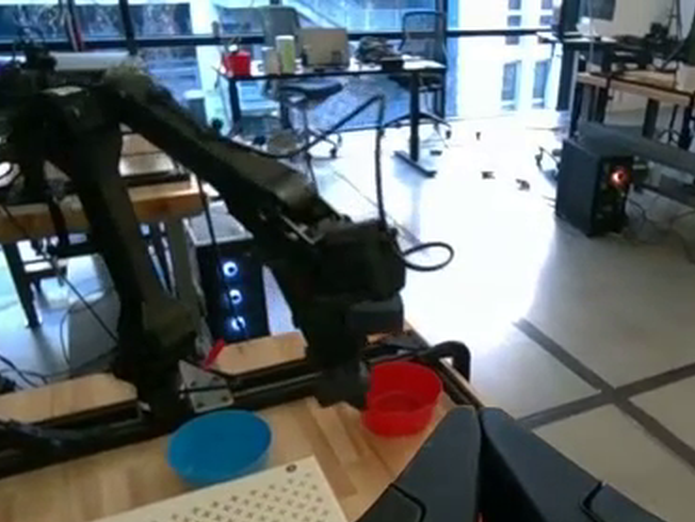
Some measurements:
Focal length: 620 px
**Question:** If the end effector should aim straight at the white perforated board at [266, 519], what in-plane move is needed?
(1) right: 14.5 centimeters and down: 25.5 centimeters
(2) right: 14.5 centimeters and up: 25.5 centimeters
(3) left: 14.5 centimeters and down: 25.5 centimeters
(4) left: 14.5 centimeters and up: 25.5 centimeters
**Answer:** 3

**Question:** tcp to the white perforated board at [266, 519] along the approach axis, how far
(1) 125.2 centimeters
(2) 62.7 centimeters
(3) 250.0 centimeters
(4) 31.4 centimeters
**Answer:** 4

